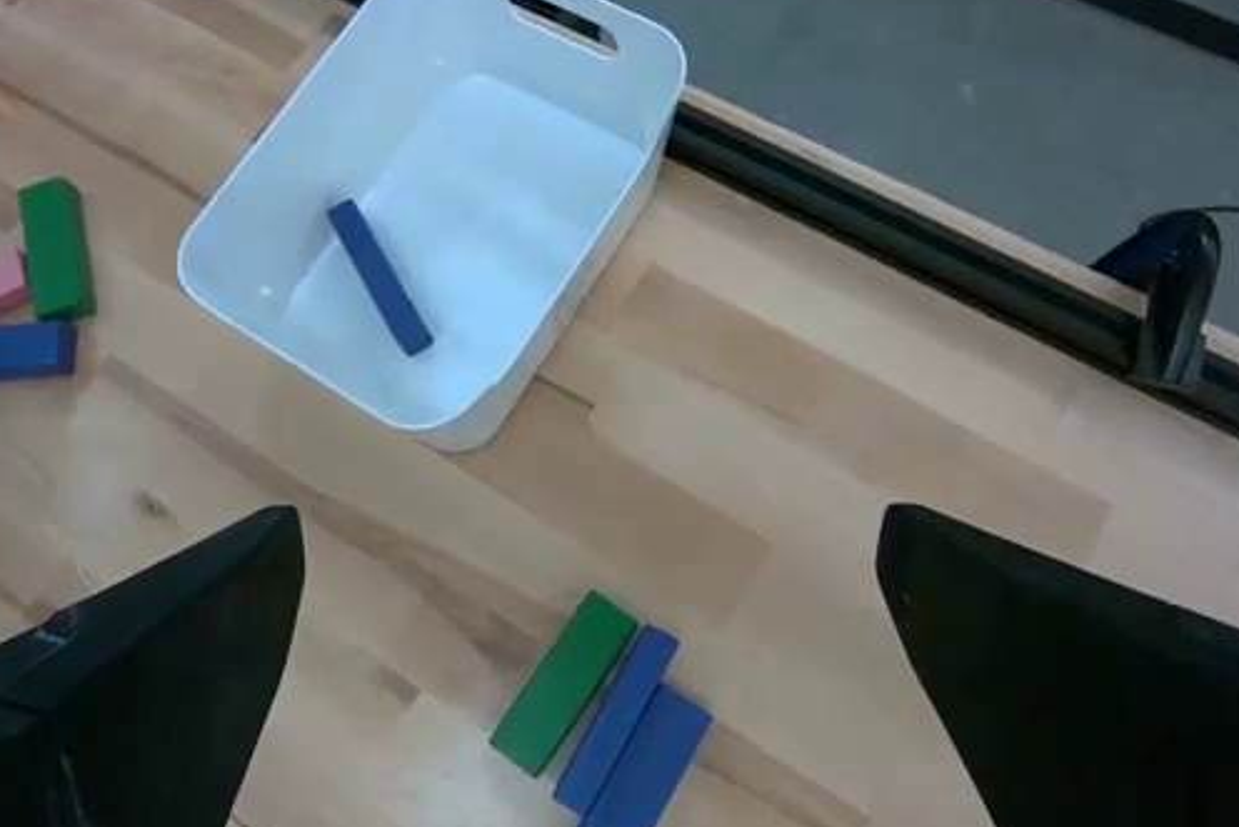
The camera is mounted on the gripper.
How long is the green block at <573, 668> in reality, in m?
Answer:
My estimate is 0.073 m.
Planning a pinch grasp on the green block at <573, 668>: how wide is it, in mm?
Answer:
25 mm or so.
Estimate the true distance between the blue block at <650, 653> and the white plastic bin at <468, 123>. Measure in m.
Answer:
Best guess: 0.270 m.
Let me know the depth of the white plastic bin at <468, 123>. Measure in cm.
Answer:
41.2 cm, roughly.
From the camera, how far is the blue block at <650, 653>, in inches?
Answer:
I'd estimate 12.5 in.
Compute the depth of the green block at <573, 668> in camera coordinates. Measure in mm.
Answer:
Estimated at 328 mm.
